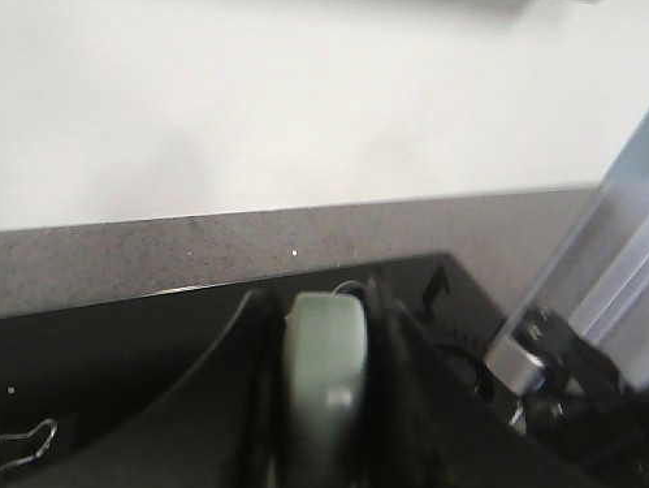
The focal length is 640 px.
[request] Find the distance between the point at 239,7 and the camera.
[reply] Roughly 51.5 centimetres
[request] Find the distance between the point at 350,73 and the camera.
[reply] Roughly 62.7 centimetres
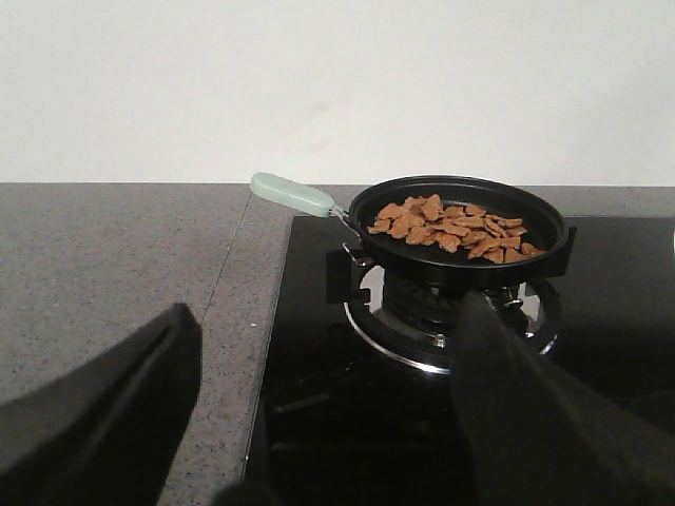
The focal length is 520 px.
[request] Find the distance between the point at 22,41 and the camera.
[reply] Roughly 60.2 centimetres
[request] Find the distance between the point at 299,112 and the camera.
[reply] Roughly 64.5 centimetres
